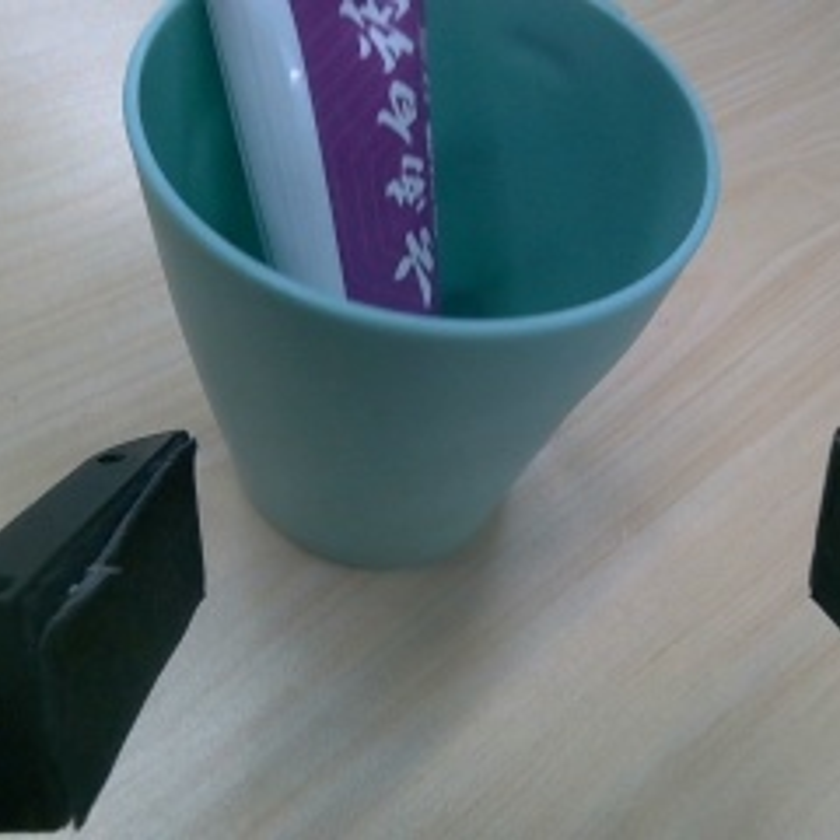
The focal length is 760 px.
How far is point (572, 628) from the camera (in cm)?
18.1
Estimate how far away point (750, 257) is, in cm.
25.6
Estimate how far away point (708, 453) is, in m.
0.213
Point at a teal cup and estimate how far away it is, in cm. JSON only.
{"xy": [418, 334], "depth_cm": 8.9}
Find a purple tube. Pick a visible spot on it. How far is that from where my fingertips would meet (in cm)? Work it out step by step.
Where the fingertips would meet: at (499, 470), depth ≈ 11.4 cm
Purple tube: at (369, 145), depth ≈ 12.3 cm
Forward = object depth - fingertip depth = 12.3 - 11.4 = 0.9 cm
Right of the fingertips ≈ -2.0 cm
Down from the fingertips ≈ -5.2 cm
Distance = √(forward² + right² + down²) = √(0.9² + (-2.0)² + (-5.2)²) = 5.6 cm
